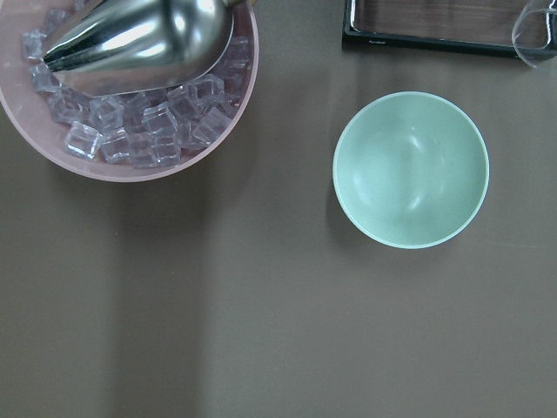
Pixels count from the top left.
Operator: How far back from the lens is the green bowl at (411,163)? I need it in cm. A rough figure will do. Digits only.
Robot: 39
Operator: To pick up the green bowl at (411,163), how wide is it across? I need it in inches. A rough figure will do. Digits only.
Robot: 5
